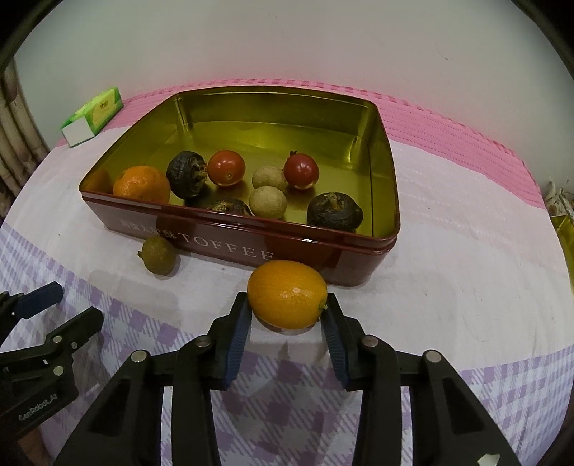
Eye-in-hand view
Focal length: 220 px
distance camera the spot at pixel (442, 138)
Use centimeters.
24.2 centimeters
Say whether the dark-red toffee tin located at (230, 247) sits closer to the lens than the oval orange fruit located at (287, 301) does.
no
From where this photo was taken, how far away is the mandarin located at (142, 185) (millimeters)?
119 millimeters
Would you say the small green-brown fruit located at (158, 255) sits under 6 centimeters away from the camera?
no
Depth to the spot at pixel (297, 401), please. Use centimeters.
9.7 centimeters
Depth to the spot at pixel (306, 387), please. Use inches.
4.0 inches
